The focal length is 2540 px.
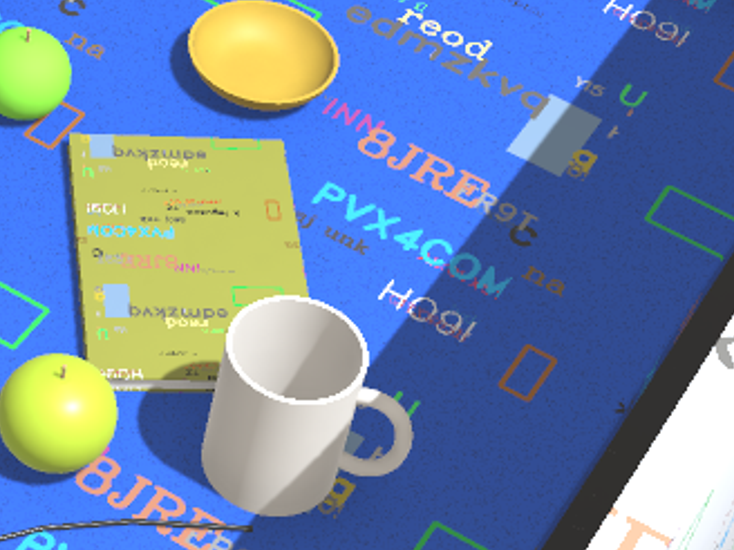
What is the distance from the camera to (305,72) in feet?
5.730

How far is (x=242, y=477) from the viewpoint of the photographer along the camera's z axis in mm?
1468

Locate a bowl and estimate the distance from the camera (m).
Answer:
(262,54), 1.754 m

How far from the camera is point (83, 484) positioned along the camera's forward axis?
1.477 meters

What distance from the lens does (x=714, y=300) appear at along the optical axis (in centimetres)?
209.0

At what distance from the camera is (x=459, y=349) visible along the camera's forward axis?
160.6 cm

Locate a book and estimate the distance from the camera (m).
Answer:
(177,251), 1.601 m

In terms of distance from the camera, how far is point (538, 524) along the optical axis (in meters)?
1.522

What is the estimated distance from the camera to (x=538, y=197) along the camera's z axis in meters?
1.713

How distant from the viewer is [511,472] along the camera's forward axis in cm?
154.5
